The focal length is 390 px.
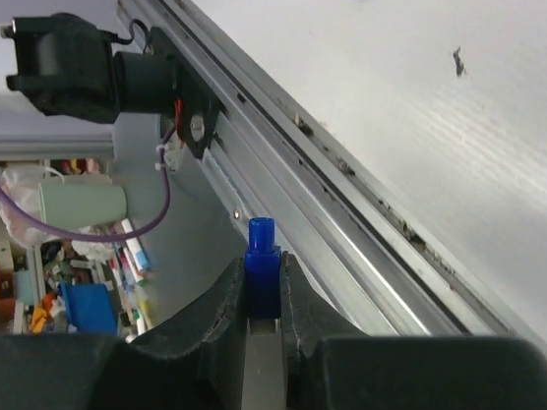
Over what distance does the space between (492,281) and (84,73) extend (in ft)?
1.14

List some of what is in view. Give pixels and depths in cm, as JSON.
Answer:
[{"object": "blue pen cap", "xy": [262, 255], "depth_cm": 12.8}, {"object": "rail", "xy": [356, 230], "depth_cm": 23.6}]

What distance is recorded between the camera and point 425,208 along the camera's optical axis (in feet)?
0.62

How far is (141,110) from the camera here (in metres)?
0.40

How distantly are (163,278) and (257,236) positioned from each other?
455mm

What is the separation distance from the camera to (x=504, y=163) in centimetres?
15.5

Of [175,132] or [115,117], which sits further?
[175,132]

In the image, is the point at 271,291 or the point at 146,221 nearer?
the point at 271,291

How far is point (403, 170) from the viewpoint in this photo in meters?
0.20

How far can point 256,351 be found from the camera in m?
0.35

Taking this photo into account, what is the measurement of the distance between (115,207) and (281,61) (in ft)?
1.51

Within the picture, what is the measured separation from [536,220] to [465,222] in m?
0.03

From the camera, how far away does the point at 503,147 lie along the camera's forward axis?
15.5cm

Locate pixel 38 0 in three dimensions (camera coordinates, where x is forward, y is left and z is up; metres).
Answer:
(0.569, 0.341, 0.297)

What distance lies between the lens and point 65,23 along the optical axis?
339mm

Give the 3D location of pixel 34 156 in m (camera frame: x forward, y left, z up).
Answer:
(0.623, 0.381, 0.077)

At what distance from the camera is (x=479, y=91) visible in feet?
0.53

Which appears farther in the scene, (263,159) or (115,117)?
(115,117)
